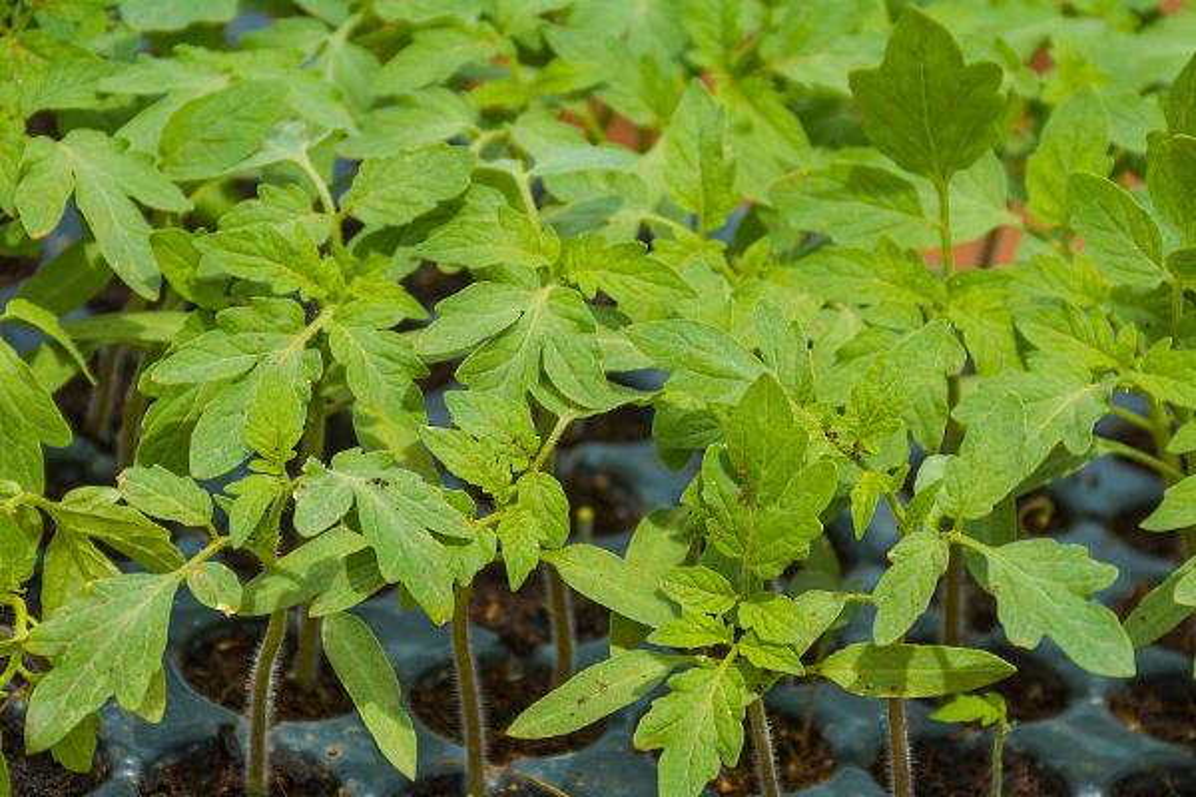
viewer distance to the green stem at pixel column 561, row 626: 60.4 cm
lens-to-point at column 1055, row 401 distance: 56.4 cm
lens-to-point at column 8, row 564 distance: 53.1 cm
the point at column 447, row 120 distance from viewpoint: 64.5 cm
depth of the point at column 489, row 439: 53.7 cm
